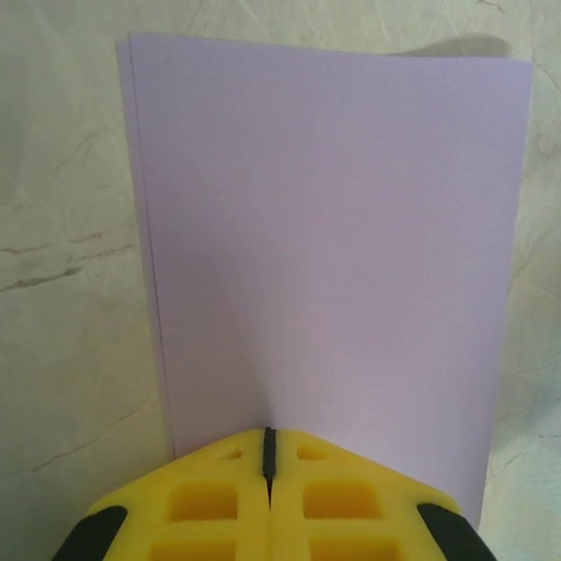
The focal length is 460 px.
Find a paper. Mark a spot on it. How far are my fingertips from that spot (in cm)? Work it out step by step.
Where the fingertips would meet: at (268, 455), depth ≈ 9.3 cm
Paper: at (330, 193), depth ≈ 7.4 cm
Forward = object depth − fingertip depth = 7.4 − 9.3 = -1.9 cm
Right of the fingertips ≈ 1.0 cm
Down from the fingertips ≈ -4.9 cm
Straight-line distance = √(forward² + right² + down²) = √((-1.9)² + 1.0² + (-4.9)²) = 5.3 cm
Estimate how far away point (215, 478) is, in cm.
7.0
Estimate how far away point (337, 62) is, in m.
0.067
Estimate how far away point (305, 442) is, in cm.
8.3
